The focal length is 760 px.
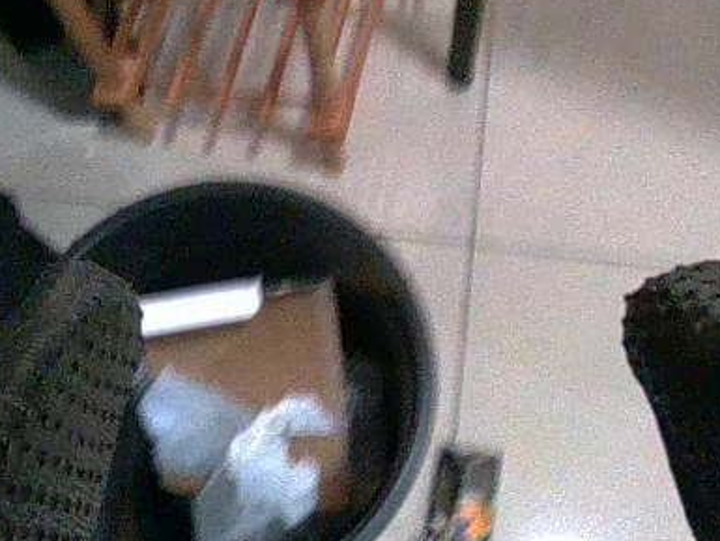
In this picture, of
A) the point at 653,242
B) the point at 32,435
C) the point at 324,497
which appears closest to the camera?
the point at 32,435

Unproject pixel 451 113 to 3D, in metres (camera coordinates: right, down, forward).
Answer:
(0.090, -0.155, 0.739)

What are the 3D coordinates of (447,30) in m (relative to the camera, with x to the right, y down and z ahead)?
(0.091, -0.247, 0.770)

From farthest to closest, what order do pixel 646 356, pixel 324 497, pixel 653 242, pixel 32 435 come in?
pixel 653 242, pixel 324 497, pixel 646 356, pixel 32 435

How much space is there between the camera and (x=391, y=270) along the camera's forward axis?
0.413 metres

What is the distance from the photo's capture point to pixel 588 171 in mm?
711

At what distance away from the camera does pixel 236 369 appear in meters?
0.504

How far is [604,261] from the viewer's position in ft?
2.231

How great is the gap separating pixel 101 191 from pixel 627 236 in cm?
49.6

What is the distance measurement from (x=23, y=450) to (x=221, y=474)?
17.70 inches

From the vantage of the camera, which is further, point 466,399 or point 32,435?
point 466,399

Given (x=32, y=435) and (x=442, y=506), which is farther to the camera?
(x=442, y=506)

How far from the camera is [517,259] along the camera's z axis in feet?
2.250

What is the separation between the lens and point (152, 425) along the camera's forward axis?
0.502 meters

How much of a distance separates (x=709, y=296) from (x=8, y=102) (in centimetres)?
81.2

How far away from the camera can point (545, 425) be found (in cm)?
63.3

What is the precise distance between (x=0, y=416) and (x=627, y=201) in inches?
27.36

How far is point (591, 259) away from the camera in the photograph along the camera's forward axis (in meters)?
0.681

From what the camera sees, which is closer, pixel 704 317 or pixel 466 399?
pixel 704 317

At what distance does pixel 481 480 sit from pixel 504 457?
0.040 meters

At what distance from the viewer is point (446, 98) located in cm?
74.4

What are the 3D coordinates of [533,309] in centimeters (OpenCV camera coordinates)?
(15.3, 3.4, 66.9)

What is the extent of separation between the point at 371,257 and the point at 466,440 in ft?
0.852
